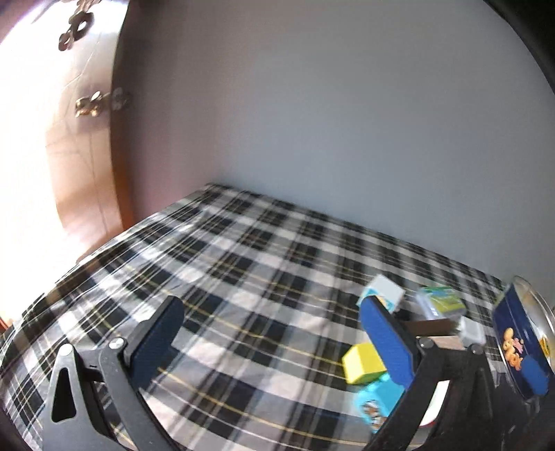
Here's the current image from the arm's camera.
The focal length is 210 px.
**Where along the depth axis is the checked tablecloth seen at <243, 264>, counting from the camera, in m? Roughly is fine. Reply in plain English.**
The camera is separated from the checked tablecloth seen at <243, 264> by 0.25 m.

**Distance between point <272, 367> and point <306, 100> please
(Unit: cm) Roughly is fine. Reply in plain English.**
The real-world distance between point <272, 367> and point <306, 100> is approximately 39 cm.

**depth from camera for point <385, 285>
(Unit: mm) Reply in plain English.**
The camera is separated from point <385, 285> by 203 mm.

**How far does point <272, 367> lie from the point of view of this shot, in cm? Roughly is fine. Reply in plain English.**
Point <272, 367> lies at roughly 15 cm from the camera.

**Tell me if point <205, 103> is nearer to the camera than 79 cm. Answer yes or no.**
Yes.

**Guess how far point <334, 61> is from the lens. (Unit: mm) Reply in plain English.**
The range from the camera to point <334, 61> is 263 mm.

